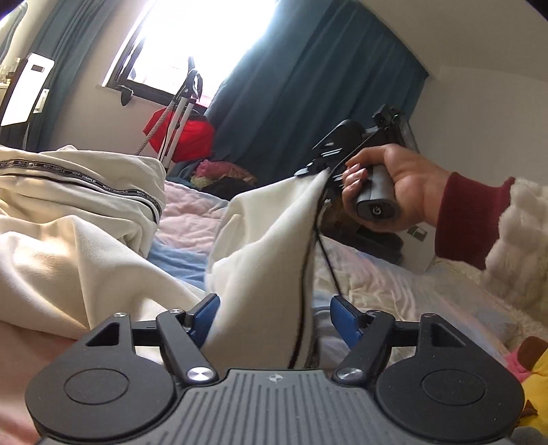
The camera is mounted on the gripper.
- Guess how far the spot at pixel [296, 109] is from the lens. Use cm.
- Approximately 169.1 centimeters
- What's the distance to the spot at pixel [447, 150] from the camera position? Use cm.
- Approximately 164.1 centimeters
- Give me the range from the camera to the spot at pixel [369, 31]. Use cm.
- Approximately 151.9 centimeters
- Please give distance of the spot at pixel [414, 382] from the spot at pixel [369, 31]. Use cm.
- Approximately 243.1 centimeters
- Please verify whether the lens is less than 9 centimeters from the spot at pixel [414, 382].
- Yep
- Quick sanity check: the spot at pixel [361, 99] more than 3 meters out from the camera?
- Nope
